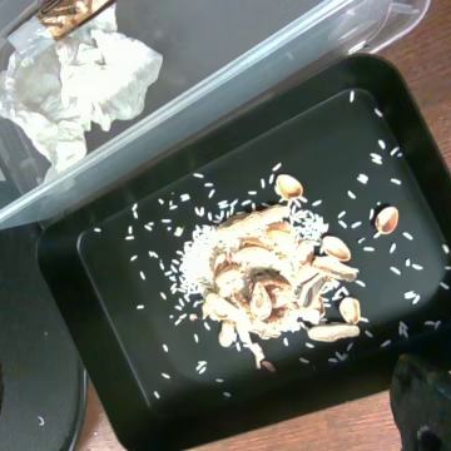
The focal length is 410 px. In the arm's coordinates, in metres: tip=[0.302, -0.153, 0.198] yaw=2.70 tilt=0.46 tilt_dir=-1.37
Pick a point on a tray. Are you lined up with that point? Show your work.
Tray: pixel (343, 118)
Spot straight below the gripper: (277, 257)
Offset right in the picture ≈ 0.041 m
Offset up in the picture ≈ 0.095 m
Picture right, in the arm's axes = (cos(yaw), sin(yaw)) = (cos(2.70), sin(2.70)) = (-0.904, 0.427)
Picture up, in the arm's axes = (-sin(yaw), cos(yaw)) = (-0.427, -0.904)
Move = offset right × picture right + offset up × picture up = 0.041 × (-0.904, 0.427) + 0.095 × (-0.427, -0.904) = (-0.078, -0.068) m
Target = tip + move = (0.302, -0.153) + (-0.078, -0.068) = (0.224, -0.221) m
Length of the move = √((-0.078)² + (-0.068)²) = 0.103 m
Lined up (within 0.02 m)? 0.103 ≥ 0.02, so no
